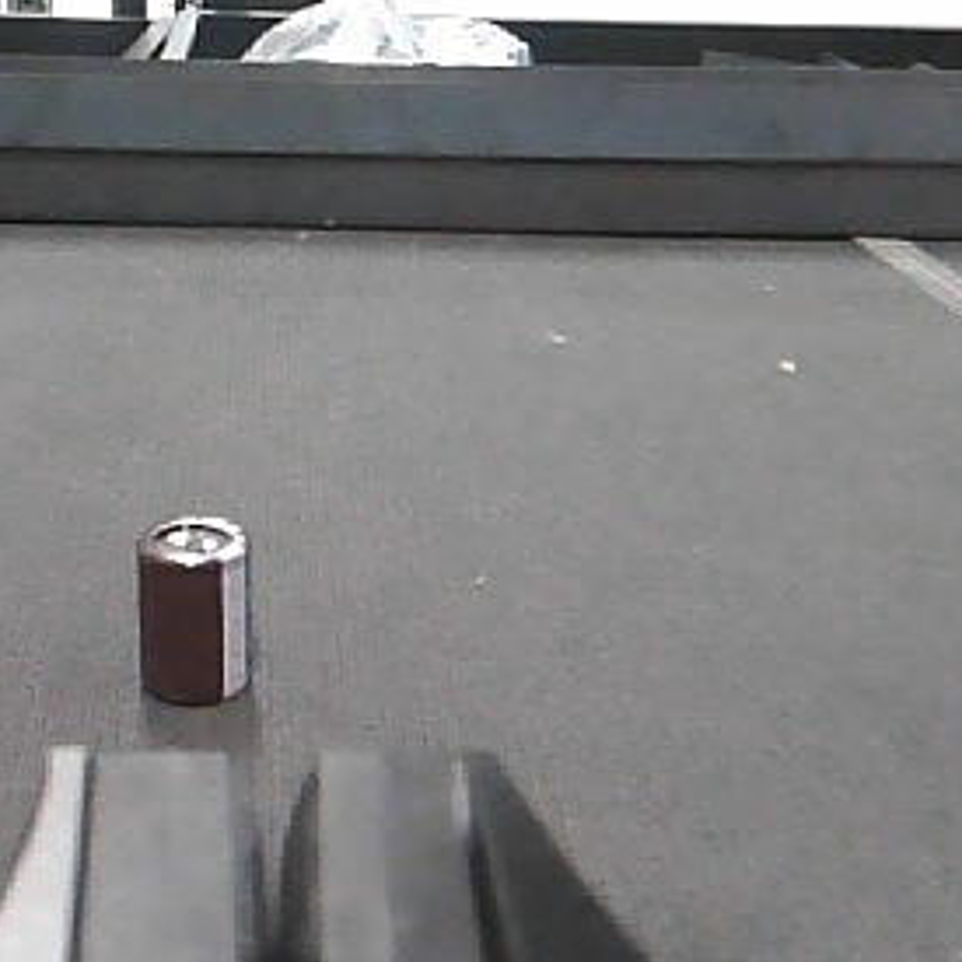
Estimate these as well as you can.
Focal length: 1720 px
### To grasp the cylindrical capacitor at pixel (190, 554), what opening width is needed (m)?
0.027 meters

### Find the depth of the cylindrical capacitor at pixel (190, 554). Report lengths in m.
0.444 meters

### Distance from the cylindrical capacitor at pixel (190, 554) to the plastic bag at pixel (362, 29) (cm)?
129.9 centimeters

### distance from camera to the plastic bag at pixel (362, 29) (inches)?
65.8 inches

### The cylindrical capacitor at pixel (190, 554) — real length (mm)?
48 millimeters

